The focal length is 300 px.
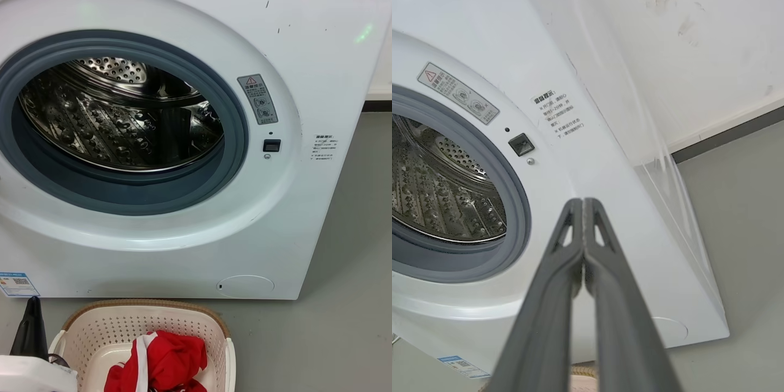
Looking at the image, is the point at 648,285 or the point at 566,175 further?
the point at 648,285

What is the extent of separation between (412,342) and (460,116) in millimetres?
561

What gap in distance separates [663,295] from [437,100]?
1.287ft

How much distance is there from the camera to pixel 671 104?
88.2 cm

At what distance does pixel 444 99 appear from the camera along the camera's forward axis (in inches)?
12.09

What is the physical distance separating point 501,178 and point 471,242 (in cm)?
26.4

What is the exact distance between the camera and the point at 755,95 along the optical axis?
83.3 centimetres

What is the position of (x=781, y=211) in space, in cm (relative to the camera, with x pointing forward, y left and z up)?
(66.2, -42.3, -3.4)

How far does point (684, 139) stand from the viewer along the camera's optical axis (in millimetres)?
937

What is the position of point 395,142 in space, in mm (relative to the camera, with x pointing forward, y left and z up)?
(725, 482, 135)

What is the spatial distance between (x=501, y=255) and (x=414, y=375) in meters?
0.775

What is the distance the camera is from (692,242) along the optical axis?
51.9 centimetres

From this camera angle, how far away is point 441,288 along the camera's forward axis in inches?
20.72

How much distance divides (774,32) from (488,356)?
1.017 m

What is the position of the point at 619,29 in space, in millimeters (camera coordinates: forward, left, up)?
(781, -82, 438)

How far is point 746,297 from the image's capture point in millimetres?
567

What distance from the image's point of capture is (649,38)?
783 millimetres

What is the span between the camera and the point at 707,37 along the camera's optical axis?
2.510ft

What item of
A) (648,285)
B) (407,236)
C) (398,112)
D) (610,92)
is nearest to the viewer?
(398,112)

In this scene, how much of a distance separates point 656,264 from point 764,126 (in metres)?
0.696

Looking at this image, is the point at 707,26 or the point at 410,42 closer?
the point at 410,42

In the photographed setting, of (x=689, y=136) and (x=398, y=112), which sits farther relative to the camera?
(x=689, y=136)

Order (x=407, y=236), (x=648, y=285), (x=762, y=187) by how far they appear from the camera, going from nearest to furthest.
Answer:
(x=648, y=285)
(x=407, y=236)
(x=762, y=187)
